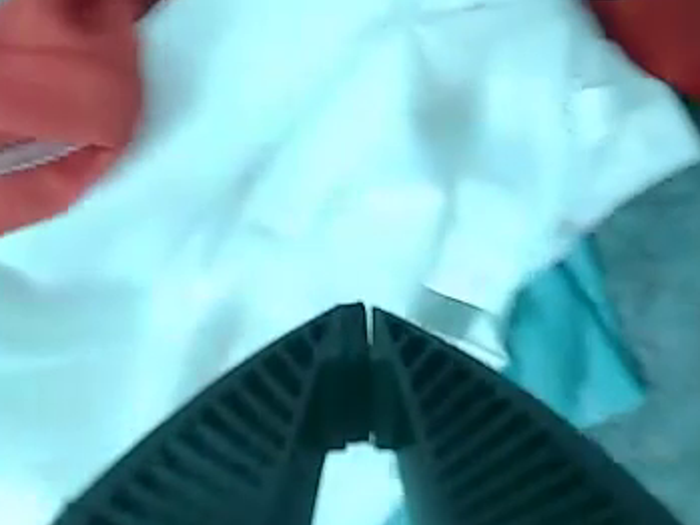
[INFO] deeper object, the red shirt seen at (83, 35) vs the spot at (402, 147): spot at (402, 147)
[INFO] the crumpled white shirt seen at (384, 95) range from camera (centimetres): 19.5
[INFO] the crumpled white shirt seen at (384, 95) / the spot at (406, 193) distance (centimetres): 2.6
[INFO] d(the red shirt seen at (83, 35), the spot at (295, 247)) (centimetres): 6.9
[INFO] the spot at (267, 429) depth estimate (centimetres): 10.5
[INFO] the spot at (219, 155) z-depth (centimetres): 19.0
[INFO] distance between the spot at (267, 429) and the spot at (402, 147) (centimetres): 10.9
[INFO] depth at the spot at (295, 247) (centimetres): 21.4
